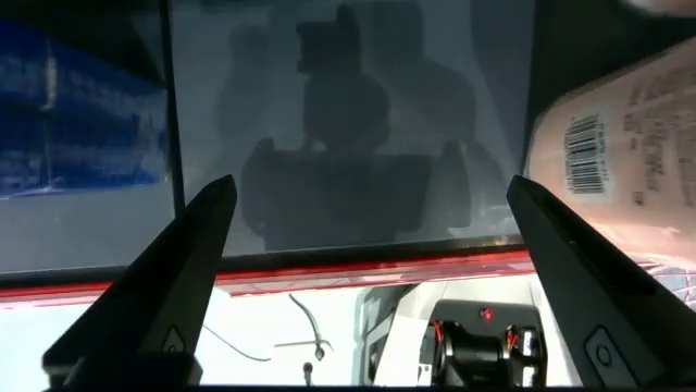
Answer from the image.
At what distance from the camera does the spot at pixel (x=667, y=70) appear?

Depth: 0.10 meters.

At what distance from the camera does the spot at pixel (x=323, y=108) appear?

Depth: 0.19 meters.

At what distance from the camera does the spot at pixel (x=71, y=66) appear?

Depth: 0.12 meters.

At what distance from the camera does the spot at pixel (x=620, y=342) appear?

Depth: 0.07 meters.

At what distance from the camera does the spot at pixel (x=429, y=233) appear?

Depth: 0.19 meters.

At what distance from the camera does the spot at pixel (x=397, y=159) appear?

Depth: 0.19 meters.

